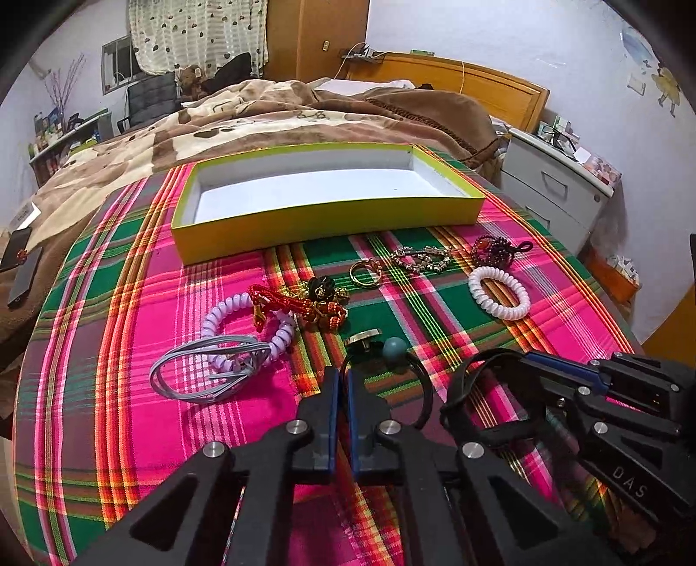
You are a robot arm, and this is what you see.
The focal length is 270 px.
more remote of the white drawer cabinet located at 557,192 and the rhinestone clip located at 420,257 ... white drawer cabinet
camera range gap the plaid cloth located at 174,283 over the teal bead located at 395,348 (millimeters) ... 27
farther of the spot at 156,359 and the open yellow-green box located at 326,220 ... open yellow-green box located at 326,220
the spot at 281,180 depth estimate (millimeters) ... 272
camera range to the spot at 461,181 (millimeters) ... 253
